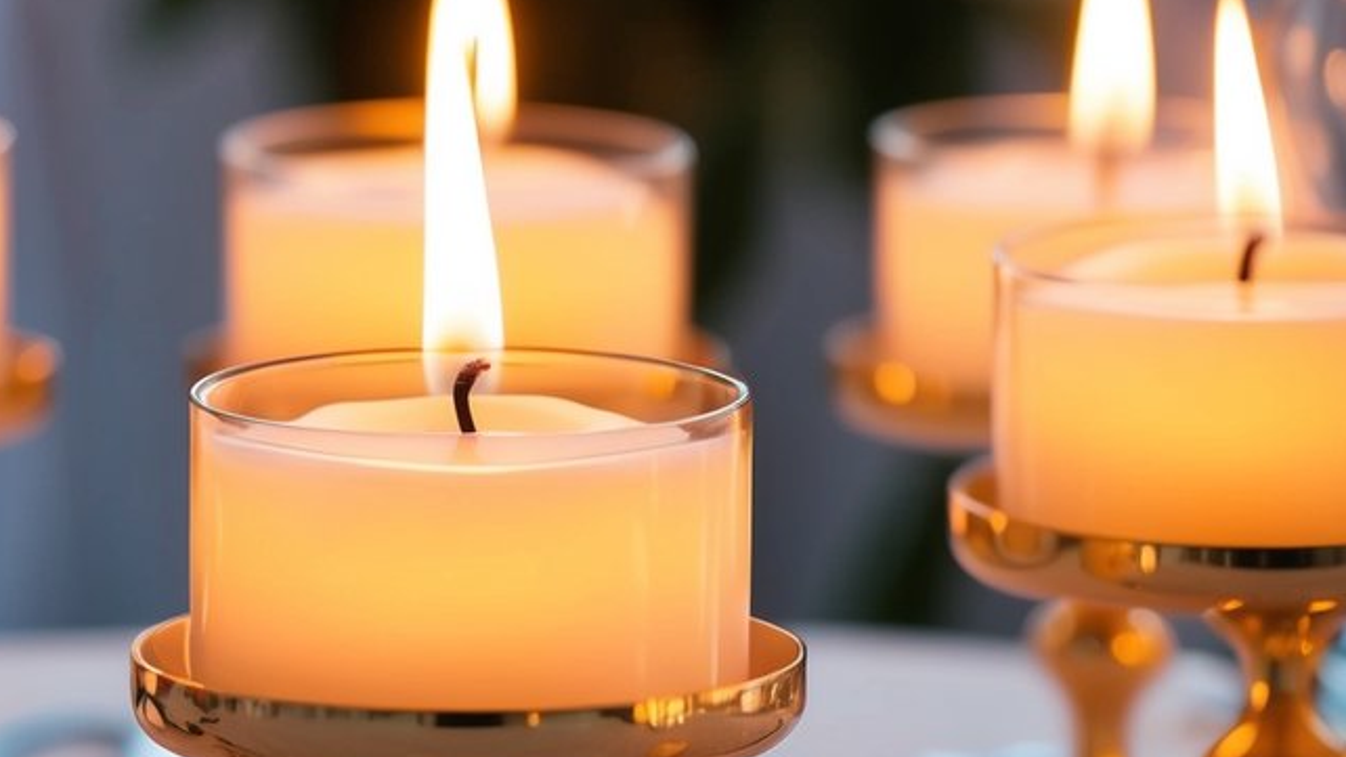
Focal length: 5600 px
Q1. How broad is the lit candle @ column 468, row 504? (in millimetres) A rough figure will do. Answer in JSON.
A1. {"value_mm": 64}

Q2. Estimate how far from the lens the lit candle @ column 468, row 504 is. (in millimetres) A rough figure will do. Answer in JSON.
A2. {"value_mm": 645}

